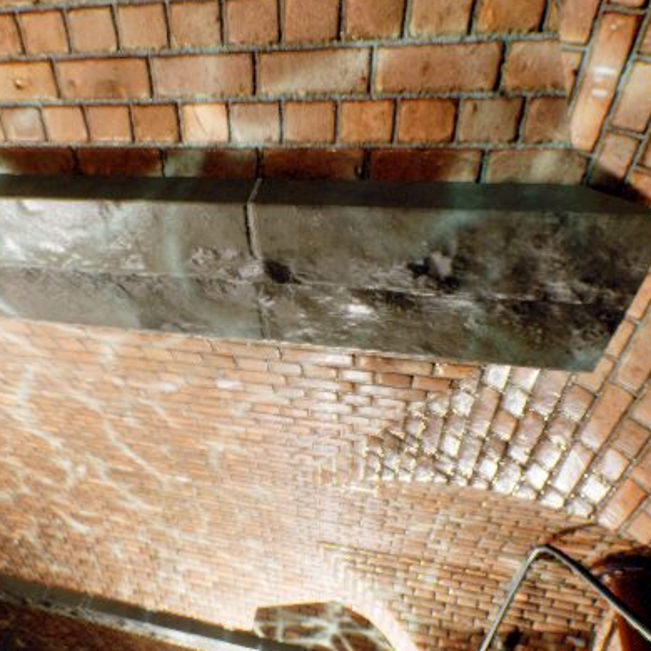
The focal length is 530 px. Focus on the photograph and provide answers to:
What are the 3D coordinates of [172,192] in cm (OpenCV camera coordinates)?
(-48, -40, 164)

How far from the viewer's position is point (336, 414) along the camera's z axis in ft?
8.96

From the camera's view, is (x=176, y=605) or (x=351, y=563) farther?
(x=176, y=605)

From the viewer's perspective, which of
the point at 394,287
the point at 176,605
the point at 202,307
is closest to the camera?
the point at 394,287

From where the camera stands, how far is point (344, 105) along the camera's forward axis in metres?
1.55

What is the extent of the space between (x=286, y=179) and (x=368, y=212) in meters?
0.29

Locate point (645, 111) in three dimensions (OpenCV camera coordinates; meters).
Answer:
(0.71, -0.47, 1.40)

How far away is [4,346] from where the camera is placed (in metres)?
2.65

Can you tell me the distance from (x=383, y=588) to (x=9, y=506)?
142 inches

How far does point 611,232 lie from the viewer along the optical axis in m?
1.50

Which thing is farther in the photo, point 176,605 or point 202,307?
point 176,605

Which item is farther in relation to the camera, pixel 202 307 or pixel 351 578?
pixel 351 578

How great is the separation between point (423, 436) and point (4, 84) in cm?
221

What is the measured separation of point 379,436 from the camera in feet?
9.32

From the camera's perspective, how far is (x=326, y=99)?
5.08 ft

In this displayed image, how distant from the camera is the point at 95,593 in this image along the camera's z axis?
5301mm

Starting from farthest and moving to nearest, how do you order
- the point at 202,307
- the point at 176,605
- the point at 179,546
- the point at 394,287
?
the point at 176,605 > the point at 179,546 > the point at 202,307 > the point at 394,287

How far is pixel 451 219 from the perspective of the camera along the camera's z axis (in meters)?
1.53

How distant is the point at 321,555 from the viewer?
4.22 metres

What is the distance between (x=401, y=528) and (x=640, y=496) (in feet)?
6.91

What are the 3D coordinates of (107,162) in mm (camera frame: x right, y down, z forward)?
(-716, -524, 1711)

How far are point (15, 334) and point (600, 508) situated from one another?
267 centimetres

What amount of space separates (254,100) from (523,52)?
2.24 feet
